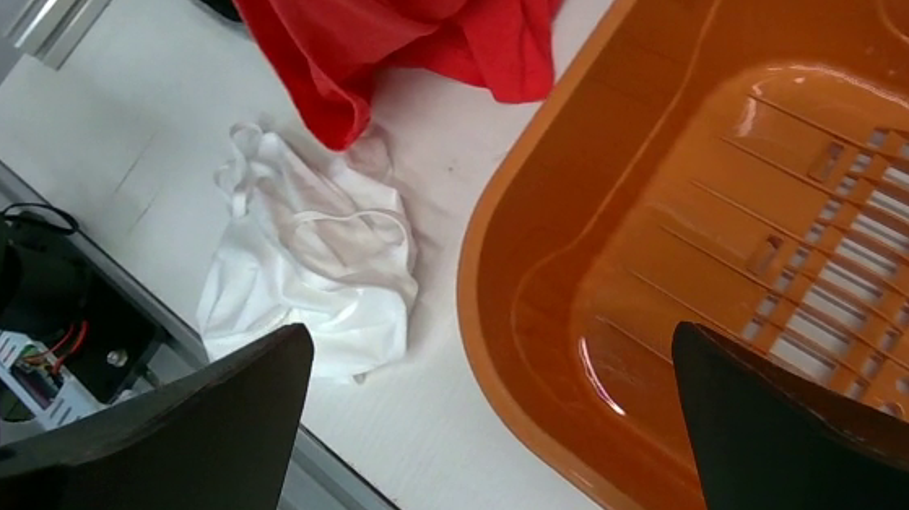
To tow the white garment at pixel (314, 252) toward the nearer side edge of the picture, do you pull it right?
No
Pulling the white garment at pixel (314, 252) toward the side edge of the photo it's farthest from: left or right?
Right
